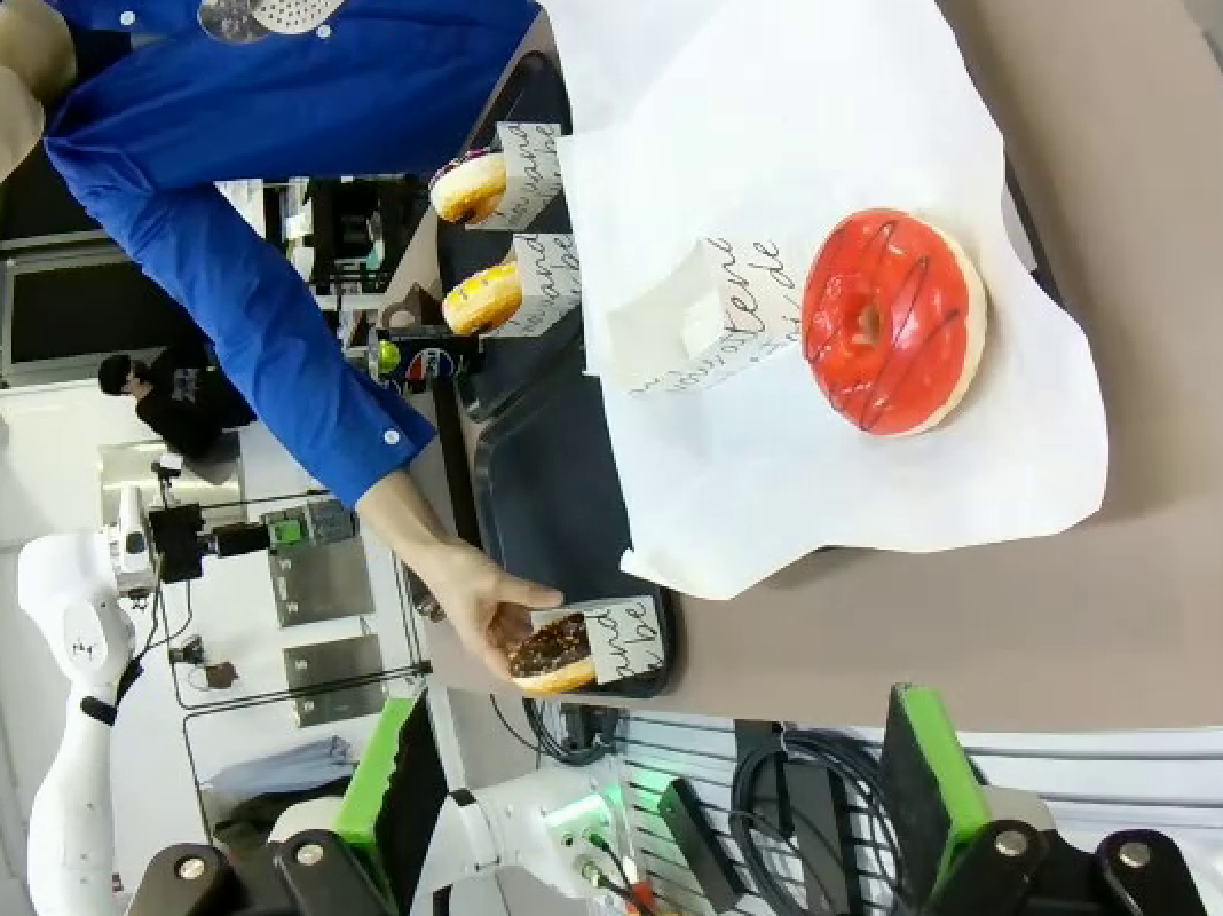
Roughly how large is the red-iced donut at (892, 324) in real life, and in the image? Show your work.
Physical span: about 9.2 cm
Opposite edges: (894, 211), (894, 436)
Apparent span = 436 - 211 = 225 px
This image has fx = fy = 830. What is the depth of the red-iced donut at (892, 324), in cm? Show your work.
Depth = focal length * physical span / apparent span = 830 * 9.2 / 225 = 33.9 cm
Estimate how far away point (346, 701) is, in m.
4.077
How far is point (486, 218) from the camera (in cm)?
63.7
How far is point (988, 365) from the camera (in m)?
0.306
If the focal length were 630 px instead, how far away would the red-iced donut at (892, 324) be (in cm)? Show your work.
Depth = focal length * physical span / apparent span = 630 * 9.2 / 225 = 25.8 cm
